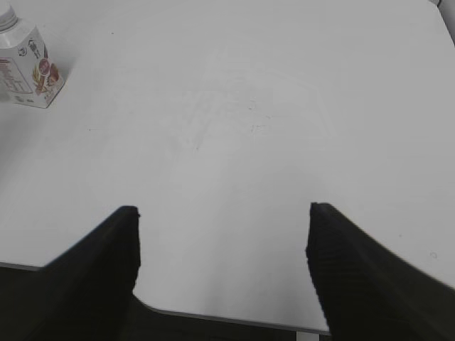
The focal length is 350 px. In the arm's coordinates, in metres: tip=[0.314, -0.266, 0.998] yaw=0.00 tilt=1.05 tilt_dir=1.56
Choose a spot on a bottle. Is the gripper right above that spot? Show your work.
Bottle: at (28, 68)
Spot straight below the gripper: (217, 338)
Gap right in the picture ≈ -0.217 m
Gap up in the picture ≈ 0.272 m
Picture right, in the arm's axes = (cos(yaw), sin(yaw)) = (cos(0.00), sin(0.00)) = (1.000, 0.000)
Picture up, in the arm's axes = (-sin(yaw), cos(yaw)) = (0.000, 1.000)
Move = gap right * picture right + gap up * picture up = -0.217 * (1.000, 0.000) + 0.272 * (0.000, 1.000) = (-0.217, 0.272) m
Goal = tip + move = (0.314, -0.266) + (-0.217, 0.272) = (0.097, 0.006) m
Distance to move = sqrt((-0.217)^2 + 0.272^2) = 0.348 m
Lined up (within 0.02 m)? 0.348 >= 0.02, so no
